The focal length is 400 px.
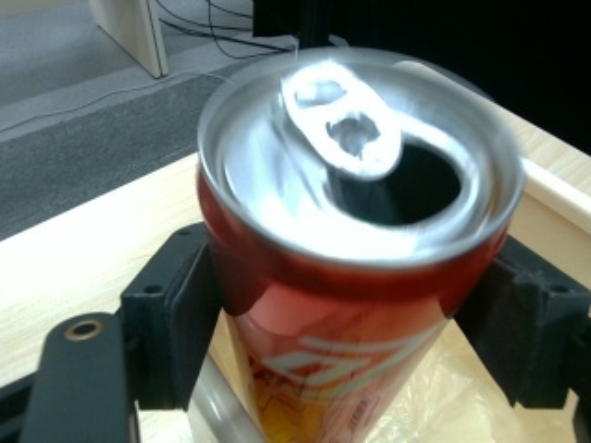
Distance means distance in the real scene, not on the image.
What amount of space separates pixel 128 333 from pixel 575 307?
0.077 meters

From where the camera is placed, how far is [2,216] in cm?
108.7

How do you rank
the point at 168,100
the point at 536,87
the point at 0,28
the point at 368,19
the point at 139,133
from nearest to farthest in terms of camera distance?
the point at 536,87 → the point at 368,19 → the point at 139,133 → the point at 168,100 → the point at 0,28

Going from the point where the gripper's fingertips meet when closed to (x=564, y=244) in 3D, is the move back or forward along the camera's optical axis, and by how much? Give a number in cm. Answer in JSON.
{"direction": "forward", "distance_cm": 5.1}

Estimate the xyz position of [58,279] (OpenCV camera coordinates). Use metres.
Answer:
(-0.165, 0.040, 0.281)

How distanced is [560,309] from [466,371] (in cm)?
20.5

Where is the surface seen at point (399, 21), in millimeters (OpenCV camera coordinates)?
(293, -562, 1112)

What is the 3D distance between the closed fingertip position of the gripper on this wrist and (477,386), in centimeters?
18.6

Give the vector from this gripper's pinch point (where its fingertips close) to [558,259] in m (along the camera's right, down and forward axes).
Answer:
(0.101, 0.009, 0.056)

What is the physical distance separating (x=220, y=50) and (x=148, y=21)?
0.353 m

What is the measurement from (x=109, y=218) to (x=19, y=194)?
40.87 inches

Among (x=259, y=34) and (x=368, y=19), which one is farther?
(x=259, y=34)

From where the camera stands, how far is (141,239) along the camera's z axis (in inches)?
12.08

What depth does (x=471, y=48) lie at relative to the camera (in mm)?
944

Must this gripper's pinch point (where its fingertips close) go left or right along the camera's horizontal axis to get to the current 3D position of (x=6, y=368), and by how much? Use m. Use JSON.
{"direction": "left", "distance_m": 0.185}

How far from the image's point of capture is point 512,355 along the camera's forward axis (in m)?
0.074

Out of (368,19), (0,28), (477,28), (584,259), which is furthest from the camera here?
(0,28)

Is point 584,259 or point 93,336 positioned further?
point 584,259

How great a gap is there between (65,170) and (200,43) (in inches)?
33.44

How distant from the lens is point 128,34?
155.9cm

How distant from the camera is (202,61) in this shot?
5.364ft

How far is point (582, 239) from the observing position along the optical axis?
0.158 m

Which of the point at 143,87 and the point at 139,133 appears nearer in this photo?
the point at 139,133

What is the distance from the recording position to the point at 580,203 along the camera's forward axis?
15.4 cm

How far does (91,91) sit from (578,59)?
1476 millimetres

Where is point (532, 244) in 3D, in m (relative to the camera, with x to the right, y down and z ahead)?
(0.106, 0.010, 0.176)

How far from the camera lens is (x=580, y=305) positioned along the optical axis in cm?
6.7
